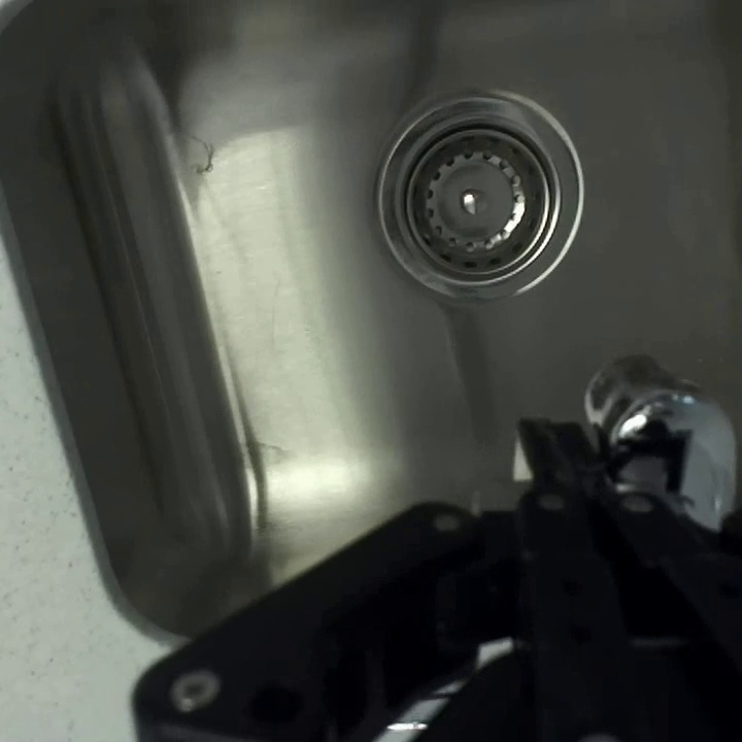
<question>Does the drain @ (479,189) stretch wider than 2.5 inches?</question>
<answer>yes</answer>
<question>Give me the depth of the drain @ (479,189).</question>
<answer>around 17 inches</answer>
